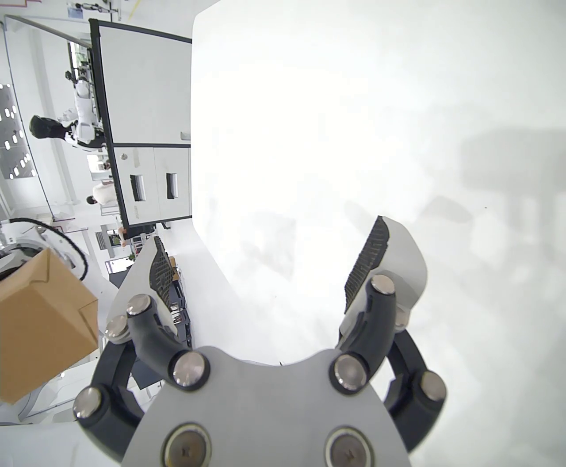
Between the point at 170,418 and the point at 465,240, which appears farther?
the point at 465,240

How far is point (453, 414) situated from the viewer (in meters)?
0.165

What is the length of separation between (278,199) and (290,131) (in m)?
0.098

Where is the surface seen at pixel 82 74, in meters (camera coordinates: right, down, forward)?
(-1.443, -1.119, 1.466)

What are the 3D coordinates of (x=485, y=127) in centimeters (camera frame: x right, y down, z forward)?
(13.9, -6.3, 12.6)

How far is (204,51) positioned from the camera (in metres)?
0.445

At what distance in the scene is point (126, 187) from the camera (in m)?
0.835

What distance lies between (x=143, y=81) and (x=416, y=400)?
0.939m

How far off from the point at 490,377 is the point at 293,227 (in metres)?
0.246

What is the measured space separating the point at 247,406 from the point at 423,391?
0.054 metres

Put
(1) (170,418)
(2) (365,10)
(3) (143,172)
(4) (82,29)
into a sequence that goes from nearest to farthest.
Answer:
(1) (170,418) → (2) (365,10) → (3) (143,172) → (4) (82,29)

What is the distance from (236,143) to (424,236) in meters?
0.343

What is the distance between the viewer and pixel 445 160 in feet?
0.488

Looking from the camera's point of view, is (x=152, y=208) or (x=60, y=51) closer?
(x=152, y=208)

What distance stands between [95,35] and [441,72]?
2.800 feet

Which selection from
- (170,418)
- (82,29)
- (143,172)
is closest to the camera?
(170,418)

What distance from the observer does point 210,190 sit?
54.4 centimetres

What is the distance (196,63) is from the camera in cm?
48.7

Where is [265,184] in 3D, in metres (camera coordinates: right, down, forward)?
(-0.017, -0.064, 0.348)

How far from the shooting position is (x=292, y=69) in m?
0.255

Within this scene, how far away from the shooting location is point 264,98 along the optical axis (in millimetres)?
311

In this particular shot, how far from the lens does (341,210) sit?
0.772 feet

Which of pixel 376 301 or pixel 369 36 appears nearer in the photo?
pixel 376 301
